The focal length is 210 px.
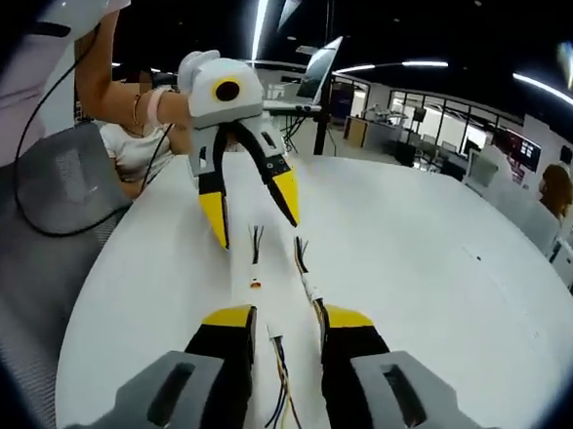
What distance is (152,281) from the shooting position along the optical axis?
0.169 meters

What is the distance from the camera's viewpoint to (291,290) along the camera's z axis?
18.9 cm

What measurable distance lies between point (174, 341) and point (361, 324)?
0.462ft

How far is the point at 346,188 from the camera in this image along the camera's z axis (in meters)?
0.417

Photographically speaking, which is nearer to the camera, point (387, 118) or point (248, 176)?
point (248, 176)

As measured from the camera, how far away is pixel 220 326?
8.4cm

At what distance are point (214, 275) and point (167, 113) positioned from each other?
0.217 m

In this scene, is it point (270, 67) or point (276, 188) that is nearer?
point (276, 188)

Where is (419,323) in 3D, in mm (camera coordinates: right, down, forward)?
(135, 109, 155)

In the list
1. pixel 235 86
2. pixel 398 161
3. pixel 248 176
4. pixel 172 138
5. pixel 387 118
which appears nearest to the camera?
pixel 235 86

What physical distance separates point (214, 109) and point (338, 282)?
215 mm

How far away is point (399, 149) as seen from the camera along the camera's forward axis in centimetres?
429.0

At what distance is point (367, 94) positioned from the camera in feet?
17.872

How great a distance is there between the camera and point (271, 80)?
543.3cm

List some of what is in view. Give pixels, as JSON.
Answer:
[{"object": "cable", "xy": [278, 356]}]

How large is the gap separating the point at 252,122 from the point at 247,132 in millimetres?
12

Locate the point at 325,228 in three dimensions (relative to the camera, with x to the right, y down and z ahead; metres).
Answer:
(0.055, 0.020, 0.284)

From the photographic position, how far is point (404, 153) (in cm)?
418.2
